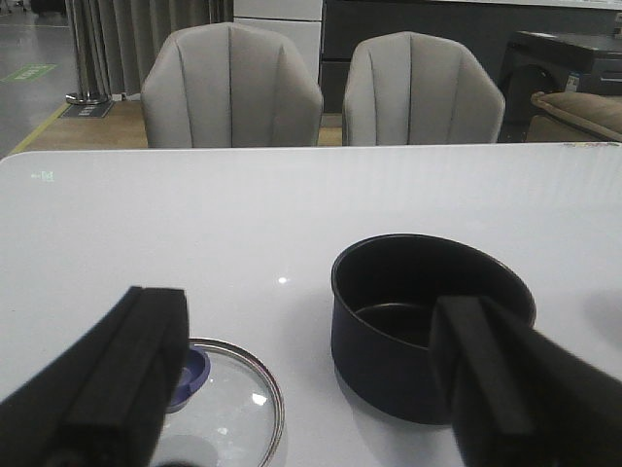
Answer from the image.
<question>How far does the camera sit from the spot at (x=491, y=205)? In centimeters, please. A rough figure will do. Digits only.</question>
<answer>76</answer>
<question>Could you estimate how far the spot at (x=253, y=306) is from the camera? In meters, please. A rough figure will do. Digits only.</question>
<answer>0.51</answer>
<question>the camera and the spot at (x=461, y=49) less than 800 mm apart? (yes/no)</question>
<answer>no</answer>
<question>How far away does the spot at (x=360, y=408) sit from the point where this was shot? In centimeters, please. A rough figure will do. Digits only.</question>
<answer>40</answer>
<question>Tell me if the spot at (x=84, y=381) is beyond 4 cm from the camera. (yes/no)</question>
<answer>yes</answer>
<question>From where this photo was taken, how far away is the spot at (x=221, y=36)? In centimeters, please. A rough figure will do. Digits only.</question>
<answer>132</answer>
